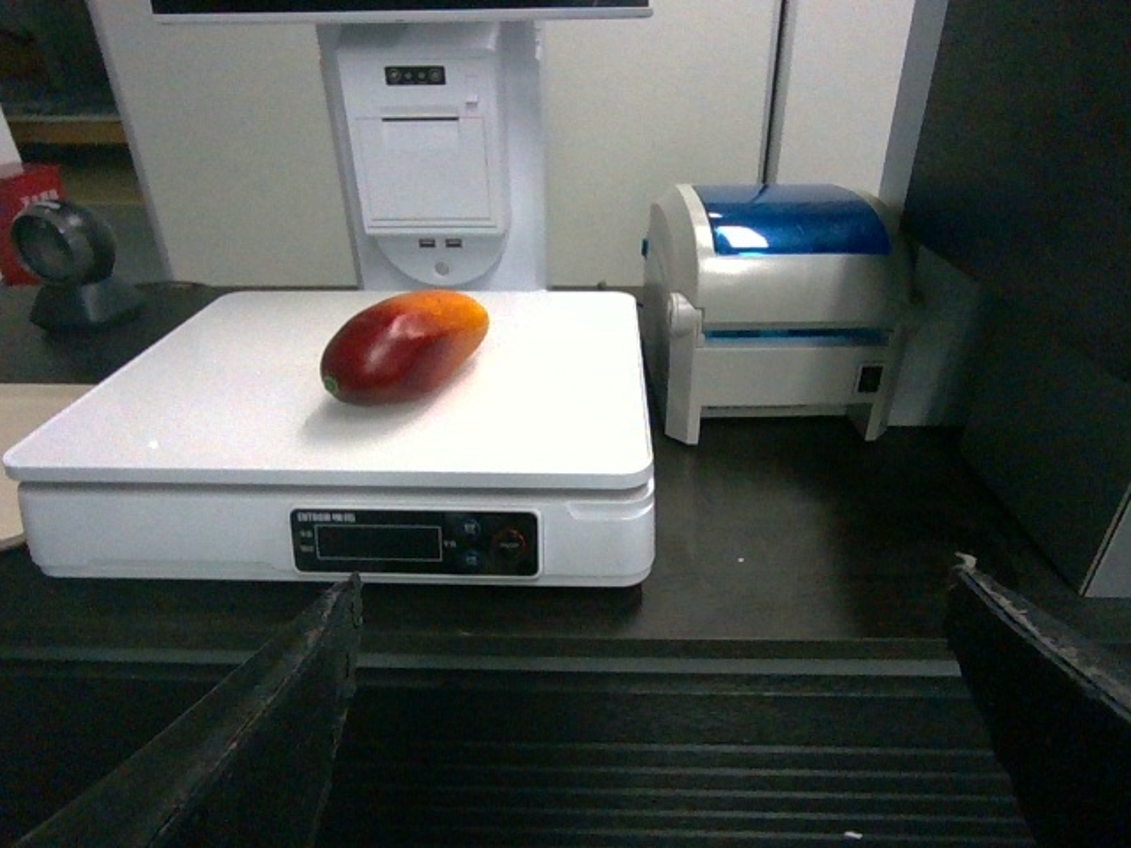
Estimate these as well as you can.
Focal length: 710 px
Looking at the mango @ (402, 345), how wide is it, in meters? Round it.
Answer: 0.06 m
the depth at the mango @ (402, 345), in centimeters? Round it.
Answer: 40 cm
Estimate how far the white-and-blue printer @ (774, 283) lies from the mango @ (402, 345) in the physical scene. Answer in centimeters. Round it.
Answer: 26 cm
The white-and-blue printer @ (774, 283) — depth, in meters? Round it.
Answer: 0.49 m
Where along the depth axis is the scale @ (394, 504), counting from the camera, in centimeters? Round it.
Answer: 37 cm
